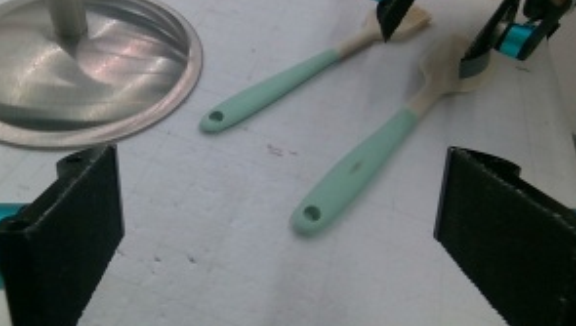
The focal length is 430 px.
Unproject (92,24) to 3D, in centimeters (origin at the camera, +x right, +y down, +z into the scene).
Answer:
(-12.1, -8.6, 24.8)

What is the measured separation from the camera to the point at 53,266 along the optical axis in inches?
2.64

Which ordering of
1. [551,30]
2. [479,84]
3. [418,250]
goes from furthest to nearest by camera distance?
[479,84] > [551,30] > [418,250]

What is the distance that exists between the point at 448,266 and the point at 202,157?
125 millimetres

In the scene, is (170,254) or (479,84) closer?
(170,254)

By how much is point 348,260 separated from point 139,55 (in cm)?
16.6

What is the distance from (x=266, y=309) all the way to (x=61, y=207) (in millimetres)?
117

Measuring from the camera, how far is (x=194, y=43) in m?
0.26

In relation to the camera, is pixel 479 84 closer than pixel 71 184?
No

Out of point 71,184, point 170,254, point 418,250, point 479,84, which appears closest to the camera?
point 71,184

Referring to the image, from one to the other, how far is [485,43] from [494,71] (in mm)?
94

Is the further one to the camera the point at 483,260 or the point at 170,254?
the point at 170,254

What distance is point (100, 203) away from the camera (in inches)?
3.45

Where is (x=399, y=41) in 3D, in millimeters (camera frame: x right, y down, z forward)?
(77, -86, 308)

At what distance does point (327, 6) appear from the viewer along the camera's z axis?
0.32 metres

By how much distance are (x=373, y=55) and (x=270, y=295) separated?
0.18 meters

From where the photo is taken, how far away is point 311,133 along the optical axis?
0.774 feet

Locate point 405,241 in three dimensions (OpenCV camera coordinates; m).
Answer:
(0.053, 0.036, 0.204)

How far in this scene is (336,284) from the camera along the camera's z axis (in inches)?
7.23

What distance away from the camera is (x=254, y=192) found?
0.20 m

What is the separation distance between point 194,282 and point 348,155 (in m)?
0.11

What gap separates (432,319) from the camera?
0.18 metres

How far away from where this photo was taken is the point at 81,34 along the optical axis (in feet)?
0.74
